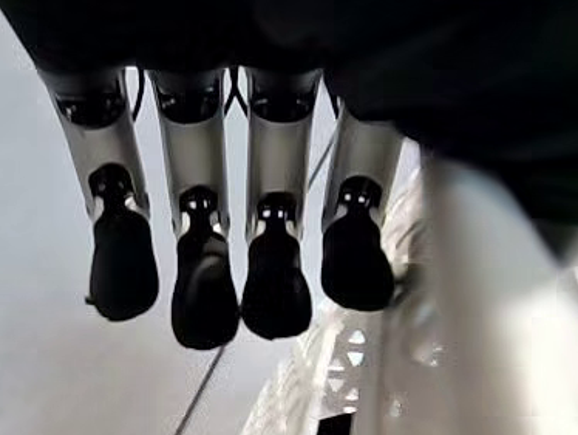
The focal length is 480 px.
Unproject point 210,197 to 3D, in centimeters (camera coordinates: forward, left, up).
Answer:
(13.0, 2.1, 0.5)

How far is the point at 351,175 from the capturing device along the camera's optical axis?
0.111 m

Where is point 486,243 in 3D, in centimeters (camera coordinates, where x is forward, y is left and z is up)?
(6.6, -2.6, -0.4)

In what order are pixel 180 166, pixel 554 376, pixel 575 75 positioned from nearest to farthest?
pixel 575 75 < pixel 554 376 < pixel 180 166

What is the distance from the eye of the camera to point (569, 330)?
3.01 inches

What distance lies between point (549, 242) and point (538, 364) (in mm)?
19

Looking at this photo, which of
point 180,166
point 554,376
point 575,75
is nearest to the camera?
point 575,75

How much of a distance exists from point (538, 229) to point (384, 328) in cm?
6.2

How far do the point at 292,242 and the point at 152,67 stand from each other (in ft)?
0.195

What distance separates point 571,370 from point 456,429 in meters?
0.018

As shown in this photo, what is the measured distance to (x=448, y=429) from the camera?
10.4 centimetres

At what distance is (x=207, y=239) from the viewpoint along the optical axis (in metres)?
0.121

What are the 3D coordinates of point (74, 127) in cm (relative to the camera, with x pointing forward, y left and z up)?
(10.7, 4.8, 2.0)

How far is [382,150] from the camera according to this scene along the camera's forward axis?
103 millimetres

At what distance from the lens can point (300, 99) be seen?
10.9 cm

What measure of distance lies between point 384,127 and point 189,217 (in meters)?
0.058

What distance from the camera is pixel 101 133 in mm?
108

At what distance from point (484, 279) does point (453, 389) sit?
18 millimetres

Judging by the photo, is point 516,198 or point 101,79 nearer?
point 516,198

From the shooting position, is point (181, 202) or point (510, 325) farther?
point (181, 202)

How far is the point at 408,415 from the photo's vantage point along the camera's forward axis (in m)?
0.112

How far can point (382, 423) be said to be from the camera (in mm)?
115
